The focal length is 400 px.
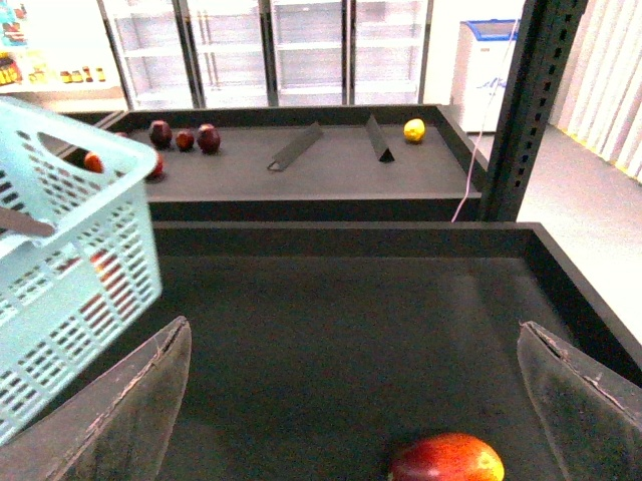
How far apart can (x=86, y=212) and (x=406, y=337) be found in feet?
1.554

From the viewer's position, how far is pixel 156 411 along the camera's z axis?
0.267 ft

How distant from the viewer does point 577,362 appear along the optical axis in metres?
0.082

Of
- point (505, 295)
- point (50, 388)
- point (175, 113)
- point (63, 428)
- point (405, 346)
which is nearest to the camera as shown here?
point (63, 428)

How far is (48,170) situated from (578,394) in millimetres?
591

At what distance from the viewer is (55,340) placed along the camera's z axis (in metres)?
0.383

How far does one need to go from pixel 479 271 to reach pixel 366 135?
2.662ft

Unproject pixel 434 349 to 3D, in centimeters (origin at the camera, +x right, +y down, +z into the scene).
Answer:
(17.2, 15.8, 60.6)

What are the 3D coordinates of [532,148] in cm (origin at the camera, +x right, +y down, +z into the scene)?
(37.9, -17.4, 71.4)

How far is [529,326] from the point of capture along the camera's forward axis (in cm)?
9.8

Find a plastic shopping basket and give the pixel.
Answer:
(70,270)

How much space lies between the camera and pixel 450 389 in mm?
542

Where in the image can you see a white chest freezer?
[479,60]

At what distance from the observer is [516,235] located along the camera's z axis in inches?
30.81

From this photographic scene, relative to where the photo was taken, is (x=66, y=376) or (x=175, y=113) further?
(x=175, y=113)

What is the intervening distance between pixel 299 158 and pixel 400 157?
0.316 m

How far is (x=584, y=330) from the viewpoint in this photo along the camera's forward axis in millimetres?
601

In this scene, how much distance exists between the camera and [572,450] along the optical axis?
3.22 inches

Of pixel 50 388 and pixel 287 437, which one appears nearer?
pixel 50 388
